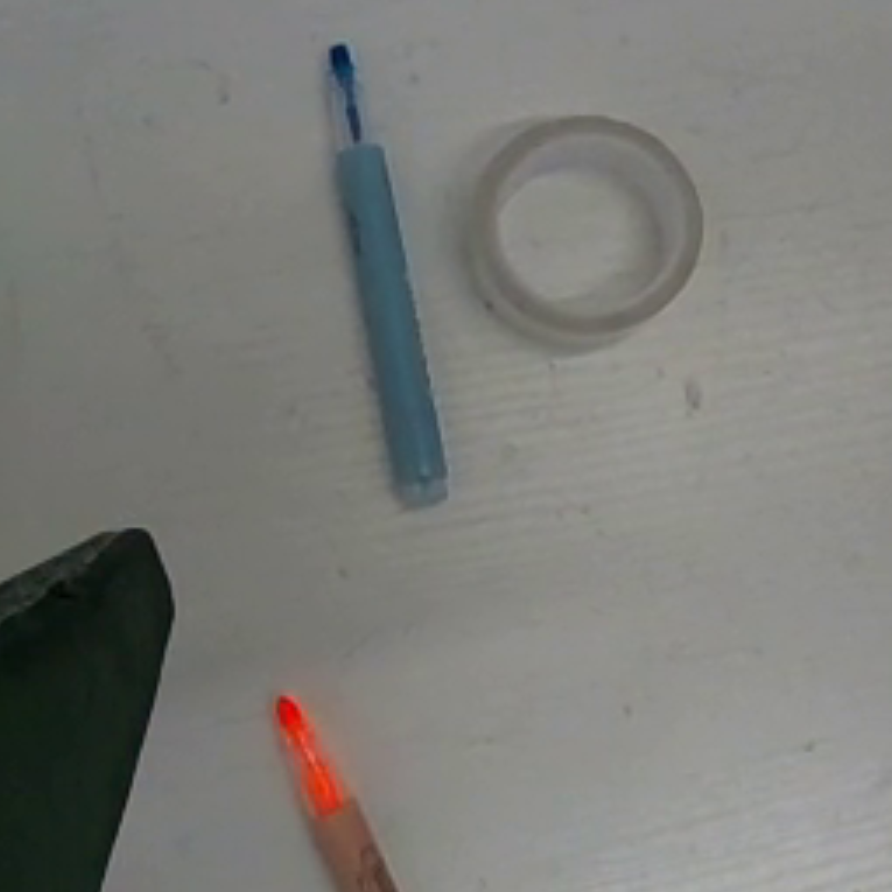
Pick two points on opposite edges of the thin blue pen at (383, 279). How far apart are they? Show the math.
Actual size ≈ 10.6 cm
Edge pixels: (339, 44), (425, 504)
Apparent size = sqrt((425 - 339)^2 + (504 - 44)^2) = 468 px
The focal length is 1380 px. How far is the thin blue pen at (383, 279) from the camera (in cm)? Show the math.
Depth = focal length * actual size / apparent size = 1380 * 10.6 / 468 = 31.3 cm
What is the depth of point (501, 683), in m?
0.305
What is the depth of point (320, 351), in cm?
30.8
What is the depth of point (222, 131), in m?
0.310
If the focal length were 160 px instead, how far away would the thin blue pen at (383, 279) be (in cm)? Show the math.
Depth = focal length * actual size / apparent size = 160 * 10.6 / 468 = 3.6 cm
